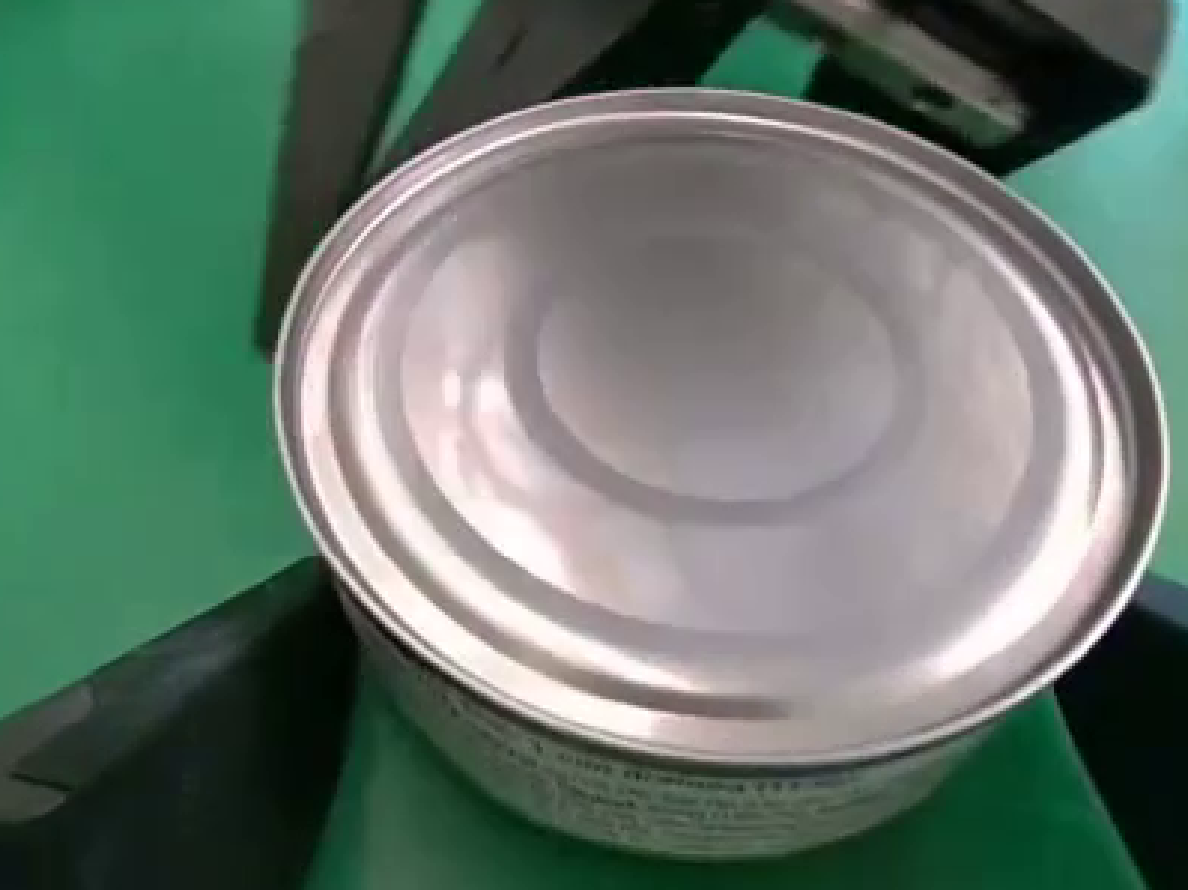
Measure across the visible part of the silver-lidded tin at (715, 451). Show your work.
True size ≈ 7.3 cm
Edge pixels: (442, 147), (973, 738)
Apparent size = √((973 − 442)² + (738 − 147)²) = 795 px
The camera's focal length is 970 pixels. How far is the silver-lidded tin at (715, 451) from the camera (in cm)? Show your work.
Depth = focal length × true size ÷ apparent size = 970 × 7.3 ÷ 795 = 8.9 cm
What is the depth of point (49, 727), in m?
0.066
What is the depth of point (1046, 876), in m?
0.099
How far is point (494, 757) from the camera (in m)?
0.083
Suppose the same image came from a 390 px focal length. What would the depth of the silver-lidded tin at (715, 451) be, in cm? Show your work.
Depth = focal length × true size ÷ apparent size = 390 × 7.3 ÷ 795 = 3.6 cm
